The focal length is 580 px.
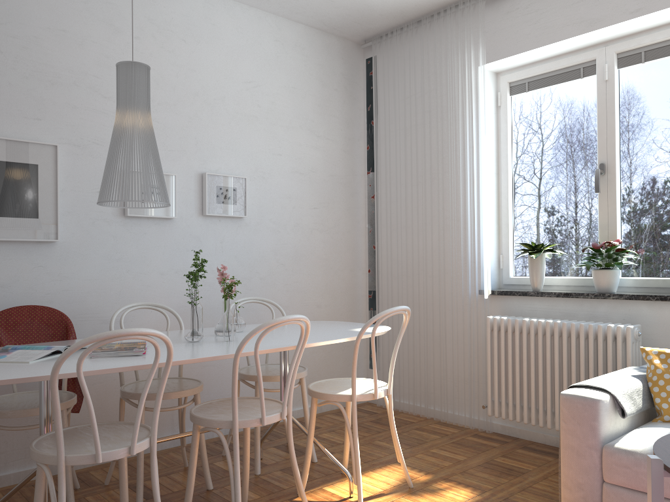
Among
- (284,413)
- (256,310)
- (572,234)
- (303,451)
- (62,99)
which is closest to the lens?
(284,413)

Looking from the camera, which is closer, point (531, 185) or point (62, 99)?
point (62, 99)

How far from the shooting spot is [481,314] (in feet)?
12.5

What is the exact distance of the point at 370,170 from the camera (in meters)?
4.68

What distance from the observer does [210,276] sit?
3.78 metres

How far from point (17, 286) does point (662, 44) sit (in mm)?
3771

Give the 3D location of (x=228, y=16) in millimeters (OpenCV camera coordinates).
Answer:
(-713, -1641, 3889)

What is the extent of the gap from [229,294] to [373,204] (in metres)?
2.06

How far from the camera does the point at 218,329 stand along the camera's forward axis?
2.81m

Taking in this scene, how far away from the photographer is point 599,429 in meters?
2.21

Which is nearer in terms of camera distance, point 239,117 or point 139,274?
point 139,274

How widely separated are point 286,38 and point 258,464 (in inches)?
115

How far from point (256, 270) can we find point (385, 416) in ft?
4.67

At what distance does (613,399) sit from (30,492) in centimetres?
274

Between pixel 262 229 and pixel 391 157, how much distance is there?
115 centimetres

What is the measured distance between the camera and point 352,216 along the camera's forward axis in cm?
463

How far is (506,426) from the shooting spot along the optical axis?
3.76 meters

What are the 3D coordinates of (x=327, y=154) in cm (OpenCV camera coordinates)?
(-6, -82, 446)

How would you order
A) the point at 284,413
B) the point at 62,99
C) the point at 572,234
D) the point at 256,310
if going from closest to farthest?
1. the point at 284,413
2. the point at 62,99
3. the point at 572,234
4. the point at 256,310

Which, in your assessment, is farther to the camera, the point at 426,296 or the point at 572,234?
the point at 426,296

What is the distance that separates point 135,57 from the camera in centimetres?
346

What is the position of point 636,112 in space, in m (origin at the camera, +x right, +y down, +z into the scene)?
(1.77, -0.87, 3.41)

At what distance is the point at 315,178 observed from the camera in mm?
4383
